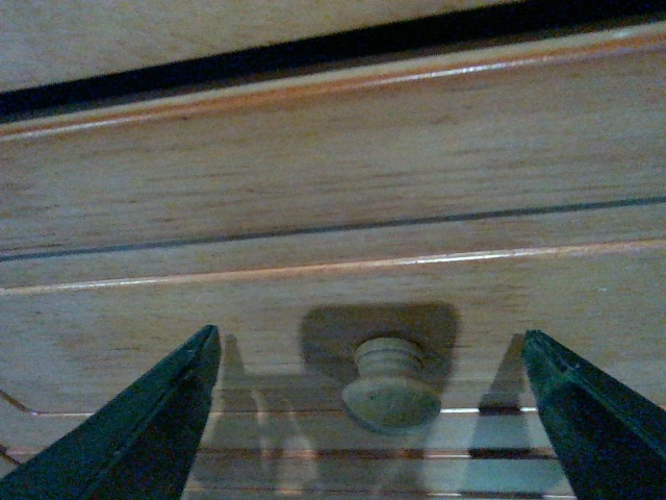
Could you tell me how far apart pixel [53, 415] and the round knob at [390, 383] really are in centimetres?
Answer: 13.6
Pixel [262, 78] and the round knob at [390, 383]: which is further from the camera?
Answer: round knob at [390, 383]
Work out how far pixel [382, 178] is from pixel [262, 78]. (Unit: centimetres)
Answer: 2.7
